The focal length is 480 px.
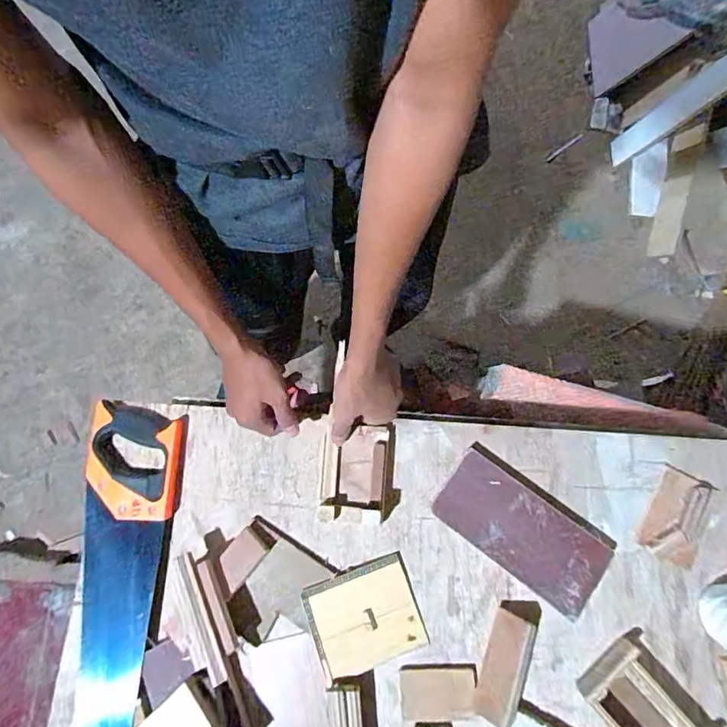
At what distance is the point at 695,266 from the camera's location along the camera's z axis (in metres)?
1.382

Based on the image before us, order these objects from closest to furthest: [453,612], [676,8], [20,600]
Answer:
[453,612]
[20,600]
[676,8]

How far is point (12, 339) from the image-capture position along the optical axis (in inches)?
55.56

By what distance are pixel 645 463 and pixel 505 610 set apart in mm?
244

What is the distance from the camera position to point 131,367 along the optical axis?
1.398 metres

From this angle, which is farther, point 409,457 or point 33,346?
point 33,346

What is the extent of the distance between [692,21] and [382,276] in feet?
5.115

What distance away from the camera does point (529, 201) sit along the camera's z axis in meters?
1.526

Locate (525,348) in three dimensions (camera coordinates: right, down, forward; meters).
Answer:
(0.478, -0.051, 1.427)

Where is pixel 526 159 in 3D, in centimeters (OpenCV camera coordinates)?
(53.6, -67.6, 154.0)

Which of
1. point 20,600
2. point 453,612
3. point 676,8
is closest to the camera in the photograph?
point 453,612

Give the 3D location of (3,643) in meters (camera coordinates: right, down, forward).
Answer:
(-0.880, 0.676, 1.203)

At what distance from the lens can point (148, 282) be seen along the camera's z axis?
140.1cm

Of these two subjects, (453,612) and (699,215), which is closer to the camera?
(453,612)

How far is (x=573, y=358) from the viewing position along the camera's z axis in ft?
4.598

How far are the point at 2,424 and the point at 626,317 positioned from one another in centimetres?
182.7

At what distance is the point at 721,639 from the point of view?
53.1 centimetres

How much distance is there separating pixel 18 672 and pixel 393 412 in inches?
50.73

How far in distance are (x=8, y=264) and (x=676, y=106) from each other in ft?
6.822

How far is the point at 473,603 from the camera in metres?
0.585

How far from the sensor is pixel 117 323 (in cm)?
140.9

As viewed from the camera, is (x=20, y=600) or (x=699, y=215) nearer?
(x=20, y=600)

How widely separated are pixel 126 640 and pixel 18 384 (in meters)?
1.116
